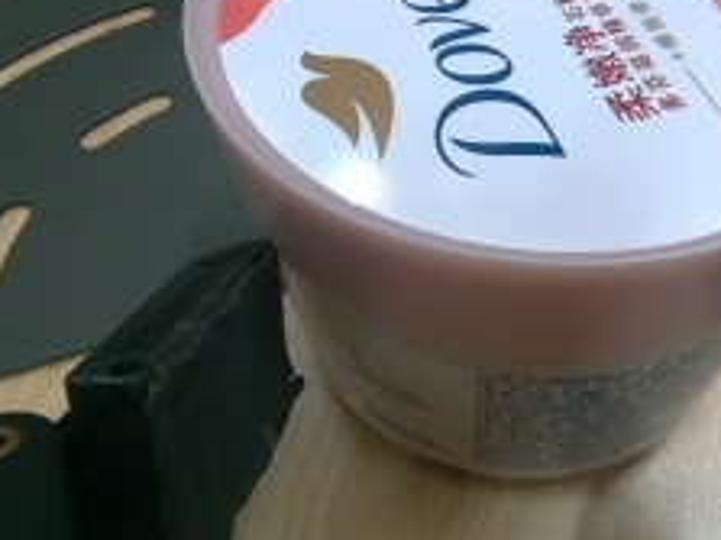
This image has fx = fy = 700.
What's the depth to the point at (182, 95) (centimeters)? Round it.

20

Depth estimate for the pink Dove tub at (548, 137), please. (in centimeters) Round it.

7

Please identify which of the point at (82, 266) and the point at (438, 273) is nearest the camera.

point at (438, 273)

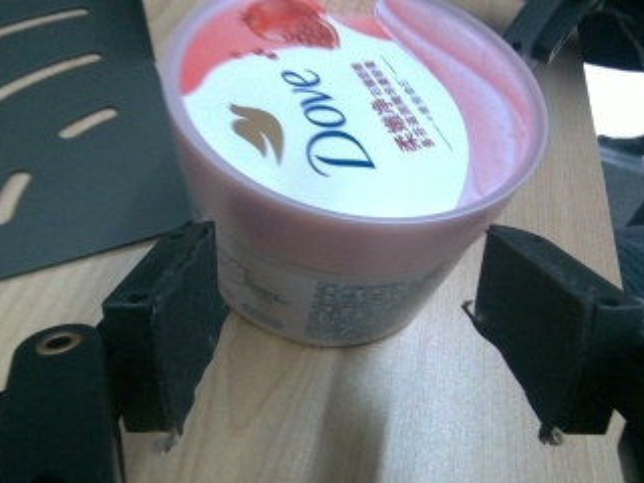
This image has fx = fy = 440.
What's the depth to the pink tub at (351, 159) (centimeters)? Round it.

9

Depth estimate for the point at (341, 282), please. (in centimeters) Round it.

11

Please identify which of the point at (566, 355) and the point at (341, 31) is nearest the camera.

point at (566, 355)

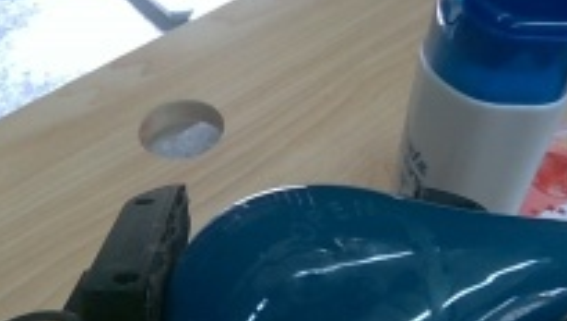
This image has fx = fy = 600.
What's the depth to the blue cap at (502, 78) (centimeters)? Round it.

14

Depth estimate for the point at (45, 70), please. (in centimeters) Round it.

136

Please identify which of the point at (161, 134) and the point at (546, 208) is nearest the camera.

point at (546, 208)

